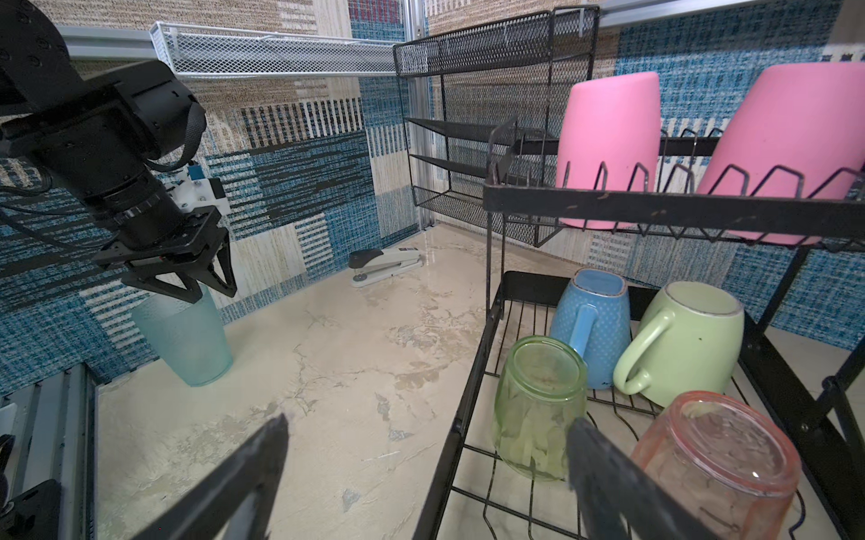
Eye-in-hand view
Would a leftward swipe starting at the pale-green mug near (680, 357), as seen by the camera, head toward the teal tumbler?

Yes

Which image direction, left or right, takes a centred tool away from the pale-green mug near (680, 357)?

Left

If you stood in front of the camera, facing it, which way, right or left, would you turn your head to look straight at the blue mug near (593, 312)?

Left

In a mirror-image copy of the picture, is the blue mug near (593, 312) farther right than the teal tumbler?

No

